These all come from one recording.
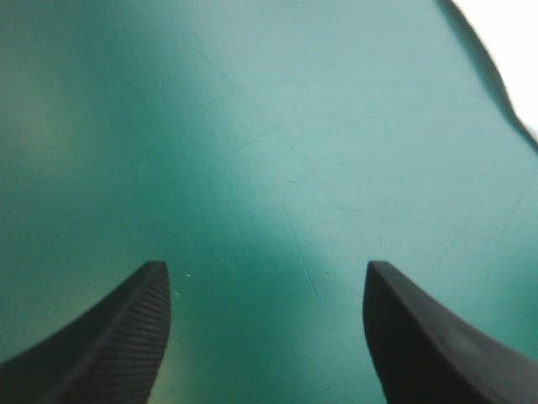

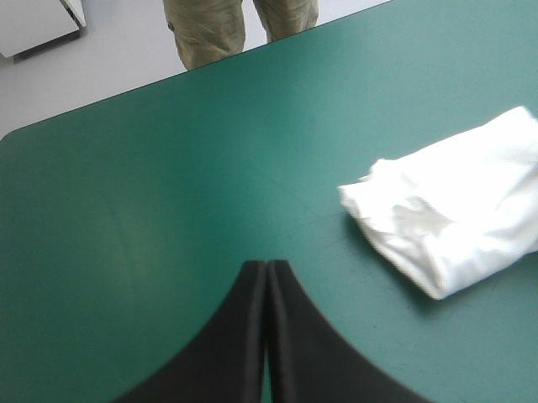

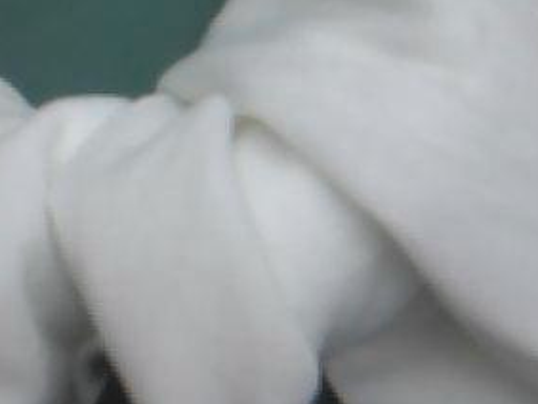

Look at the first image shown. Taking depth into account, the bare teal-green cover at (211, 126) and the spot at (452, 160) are 6.4 in apart.
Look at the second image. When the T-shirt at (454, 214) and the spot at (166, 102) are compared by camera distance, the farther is the spot at (166, 102).
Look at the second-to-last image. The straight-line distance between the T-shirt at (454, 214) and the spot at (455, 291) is 3.4 in.
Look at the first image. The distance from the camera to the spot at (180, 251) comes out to 10.8 in.
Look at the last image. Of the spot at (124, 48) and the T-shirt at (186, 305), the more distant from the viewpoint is the spot at (124, 48).
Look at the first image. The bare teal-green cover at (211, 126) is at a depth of 11.3 in.
